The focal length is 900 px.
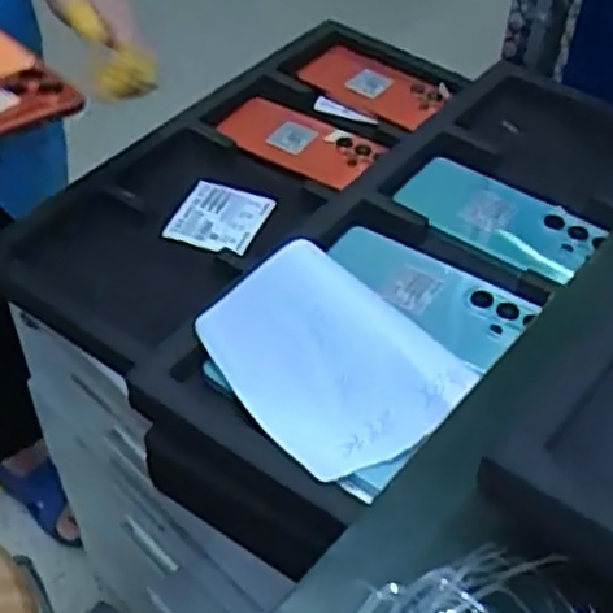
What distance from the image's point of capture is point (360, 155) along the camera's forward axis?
1131 millimetres

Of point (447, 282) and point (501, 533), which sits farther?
point (447, 282)

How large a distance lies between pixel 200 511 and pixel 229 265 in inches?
11.26

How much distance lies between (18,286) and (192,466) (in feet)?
0.933

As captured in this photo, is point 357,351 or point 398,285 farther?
point 398,285

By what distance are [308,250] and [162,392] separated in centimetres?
15.2

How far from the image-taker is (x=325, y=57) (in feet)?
5.082

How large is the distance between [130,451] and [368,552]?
0.413 metres

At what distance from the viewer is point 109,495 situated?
0.953m

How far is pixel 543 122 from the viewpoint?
1126mm

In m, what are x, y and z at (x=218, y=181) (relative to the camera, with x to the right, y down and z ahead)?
(-0.099, -0.142, 1.033)

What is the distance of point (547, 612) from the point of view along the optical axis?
39.4cm

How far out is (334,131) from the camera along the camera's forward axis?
3.944 feet

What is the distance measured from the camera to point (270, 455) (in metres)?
0.544

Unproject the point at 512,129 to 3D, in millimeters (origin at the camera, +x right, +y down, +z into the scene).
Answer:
(249, -214, 1094)

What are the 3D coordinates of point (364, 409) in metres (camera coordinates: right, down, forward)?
(0.037, 0.067, 0.578)

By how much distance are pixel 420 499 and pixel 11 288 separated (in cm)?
44.4

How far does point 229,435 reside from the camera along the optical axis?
1.826 feet

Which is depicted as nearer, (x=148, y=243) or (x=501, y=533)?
(x=501, y=533)

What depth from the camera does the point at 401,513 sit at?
48.7 cm

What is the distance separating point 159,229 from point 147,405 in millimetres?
366

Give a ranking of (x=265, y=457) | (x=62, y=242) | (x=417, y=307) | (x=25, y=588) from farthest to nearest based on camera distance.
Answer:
(x=62, y=242) > (x=25, y=588) > (x=417, y=307) > (x=265, y=457)

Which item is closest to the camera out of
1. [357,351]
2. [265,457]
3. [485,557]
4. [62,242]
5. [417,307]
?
[485,557]
